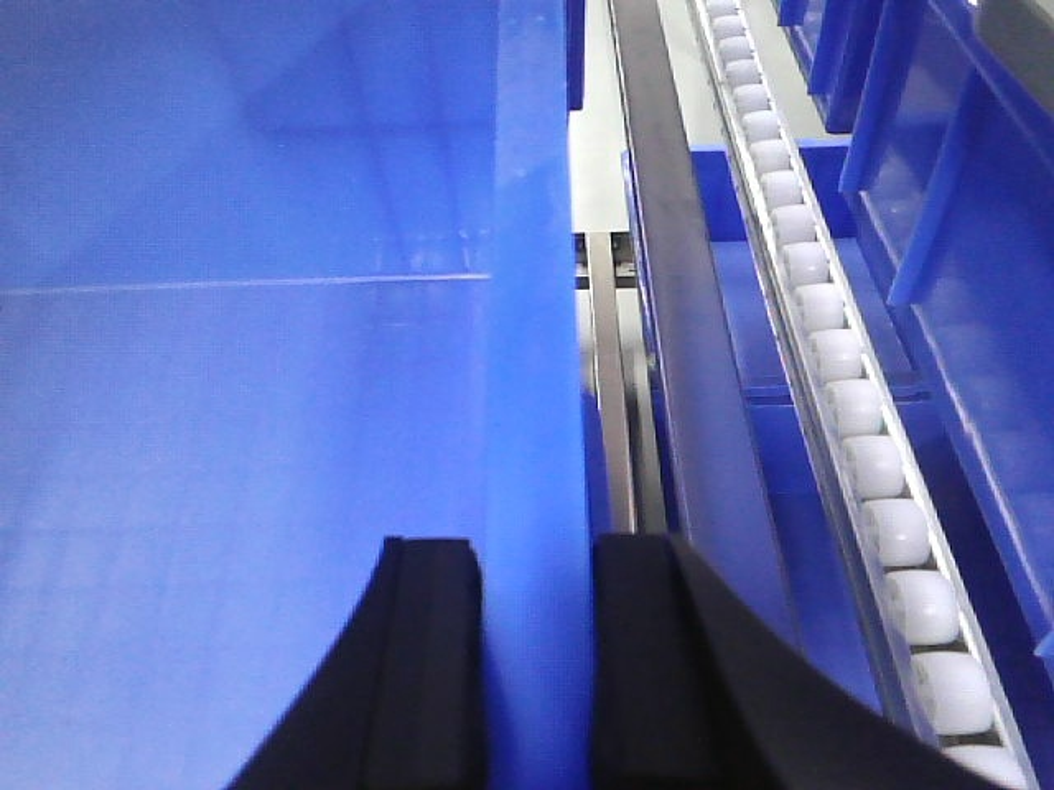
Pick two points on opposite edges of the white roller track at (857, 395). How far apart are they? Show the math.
True span ≈ 4.2 cm
Opposite edges: (806, 415), (886, 385)
Apparent span = √((886 - 806)² + (415 - 385)²) = 85 px
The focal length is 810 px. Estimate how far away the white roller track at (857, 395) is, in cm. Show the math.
Depth = focal length × true span / apparent span = 810 × 4.2 / 85 = 40.0 cm
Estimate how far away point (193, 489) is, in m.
0.28
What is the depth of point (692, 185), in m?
0.45
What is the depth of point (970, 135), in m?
0.35
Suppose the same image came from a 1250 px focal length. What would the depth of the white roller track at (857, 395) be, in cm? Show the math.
Depth = focal length × true span / apparent span = 1250 × 4.2 / 85 = 61.8 cm
